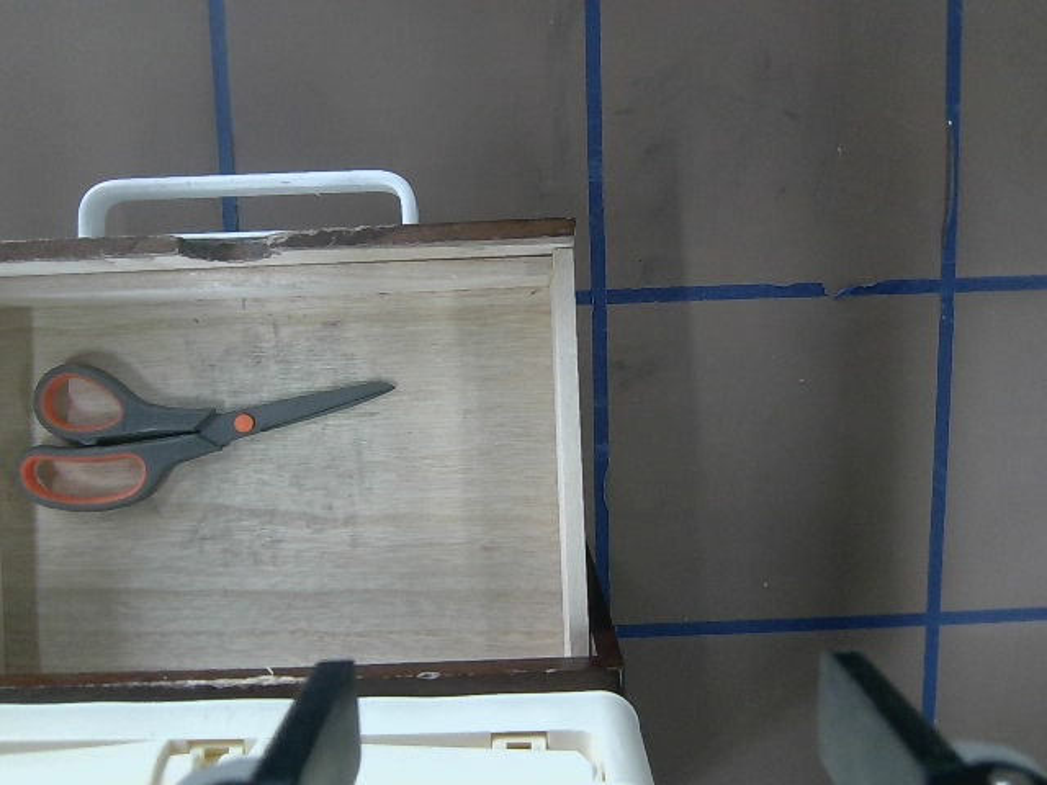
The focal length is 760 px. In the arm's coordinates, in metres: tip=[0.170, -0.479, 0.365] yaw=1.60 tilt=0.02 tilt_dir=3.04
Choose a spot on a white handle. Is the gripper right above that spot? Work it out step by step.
White handle: at (362, 180)
Where the gripper would land: (550, 469)
Gap right in the picture ≈ -0.092 m
Gap up in the picture ≈ 0.150 m
Picture right, in the arm's axes = (cos(yaw), sin(yaw)) = (cos(1.60), sin(1.60)) = (-0.029, 1.000)
Picture up, in the arm's axes = (-sin(yaw), cos(yaw)) = (-1.000, -0.029)
Move = gap right · picture right + gap up · picture up = -0.092 · (-0.029, 1.000) + 0.150 · (-1.000, -0.029) = (-0.147, -0.096) m
Target = tip + move = (0.170, -0.479) + (-0.147, -0.096) = (0.023, -0.575) m
Distance to move = √((-0.147)² + (-0.096)²) = 0.176 m
Lined up (within 0.02 m)? 0.176 ≥ 0.02, so no
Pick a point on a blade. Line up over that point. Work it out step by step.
Blade: at (223, 429)
Where the gripper would land: (550, 469)
Gap right in the picture ≈ -0.173 m
Gap up in the picture ≈ 0.024 m
Picture right, in the arm's axes = (cos(yaw), sin(yaw)) = (cos(1.60), sin(1.60)) = (-0.029, 1.000)
Picture up, in the arm's axes = (-sin(yaw), cos(yaw)) = (-1.000, -0.029)
Move = gap right · picture right + gap up · picture up = -0.173 · (-0.029, 1.000) + 0.024 · (-1.000, -0.029) = (-0.019, -0.174) m
Target = tip + move = (0.170, -0.479) + (-0.019, -0.174) = (0.151, -0.653) m
Distance to move = √((-0.019)² + (-0.174)²) = 0.175 m
Lined up already (within 0.02 m)? 0.175 ≥ 0.02, so no
